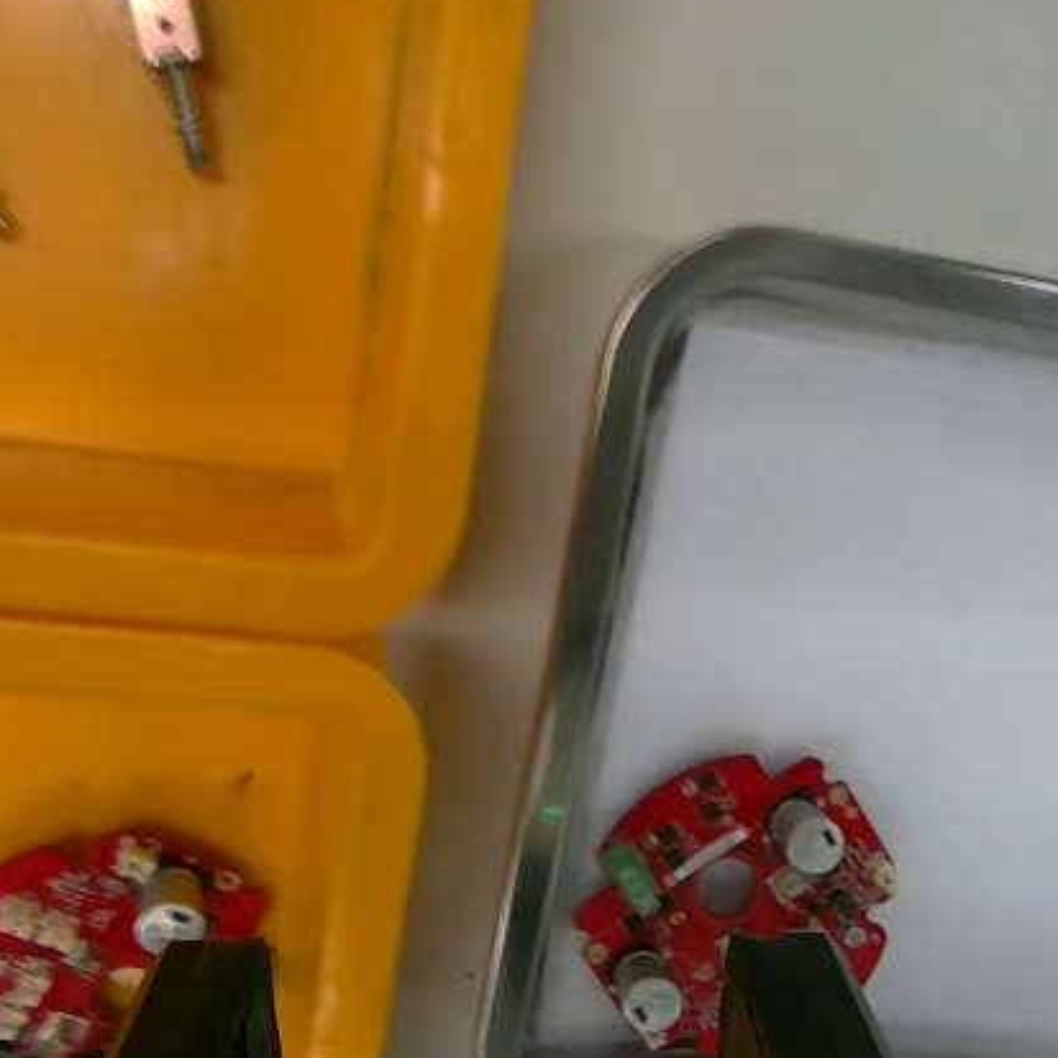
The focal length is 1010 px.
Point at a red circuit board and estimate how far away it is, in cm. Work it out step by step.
Pixel: (664, 862)
Opposite edges: (593, 966), (871, 830)
Size in pixels = √((871 - 593)² + (966 - 830)²) = 309 px
Physical size ≈ 9.1 cm
Distance from the camera = focal length × physical size / size in pixels = 1010 × 9.1 / 309 = 29.7 cm
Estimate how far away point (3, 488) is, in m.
0.215
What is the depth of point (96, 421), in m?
0.247
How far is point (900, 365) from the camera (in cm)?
27.6
